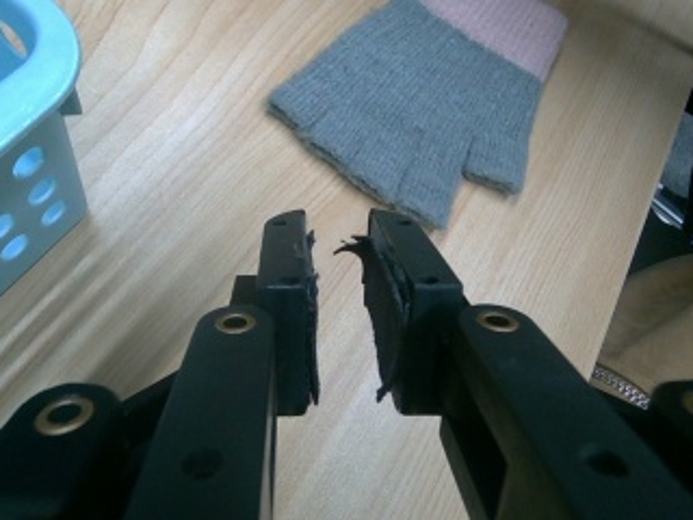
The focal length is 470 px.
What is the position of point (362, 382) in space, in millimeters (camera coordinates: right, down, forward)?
(6, 45, 174)

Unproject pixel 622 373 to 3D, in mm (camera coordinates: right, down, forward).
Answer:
(125, 52, 224)

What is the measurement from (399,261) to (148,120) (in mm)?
139

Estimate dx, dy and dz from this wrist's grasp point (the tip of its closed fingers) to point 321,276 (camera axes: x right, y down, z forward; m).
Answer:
(-0.005, 0.011, 0.075)

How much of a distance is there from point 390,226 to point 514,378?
4.7 cm

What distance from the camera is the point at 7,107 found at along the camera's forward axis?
0.274ft

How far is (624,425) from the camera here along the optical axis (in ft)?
0.191

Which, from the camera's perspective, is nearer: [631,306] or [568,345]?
[568,345]

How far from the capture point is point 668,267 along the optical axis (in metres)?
0.324

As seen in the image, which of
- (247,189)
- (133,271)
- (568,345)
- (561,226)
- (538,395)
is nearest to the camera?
(538,395)

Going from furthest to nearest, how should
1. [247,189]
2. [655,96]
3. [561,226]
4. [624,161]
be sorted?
[655,96]
[624,161]
[561,226]
[247,189]

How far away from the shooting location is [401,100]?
21.7 cm

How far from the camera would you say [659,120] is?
0.931ft

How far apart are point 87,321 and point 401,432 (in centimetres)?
11.6

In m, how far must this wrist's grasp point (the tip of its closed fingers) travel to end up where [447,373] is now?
0.040

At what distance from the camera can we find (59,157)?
120 mm

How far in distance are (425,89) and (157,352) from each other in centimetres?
16.5

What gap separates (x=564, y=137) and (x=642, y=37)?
11.7 centimetres

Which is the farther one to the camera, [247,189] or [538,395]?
[247,189]

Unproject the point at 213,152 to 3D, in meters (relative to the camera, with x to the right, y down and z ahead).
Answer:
(-0.054, -0.043, 0.186)

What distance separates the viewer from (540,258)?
0.725 feet

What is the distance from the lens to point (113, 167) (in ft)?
0.559

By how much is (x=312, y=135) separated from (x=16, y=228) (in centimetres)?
11.5

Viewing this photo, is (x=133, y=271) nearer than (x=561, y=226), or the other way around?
(x=133, y=271)

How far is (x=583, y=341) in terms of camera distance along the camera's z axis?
0.699 feet

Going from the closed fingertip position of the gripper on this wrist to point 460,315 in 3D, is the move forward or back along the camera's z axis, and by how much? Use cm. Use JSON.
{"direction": "back", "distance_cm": 2.7}

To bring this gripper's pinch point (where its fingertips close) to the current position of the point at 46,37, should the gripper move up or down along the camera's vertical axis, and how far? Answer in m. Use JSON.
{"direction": "up", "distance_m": 0.041}
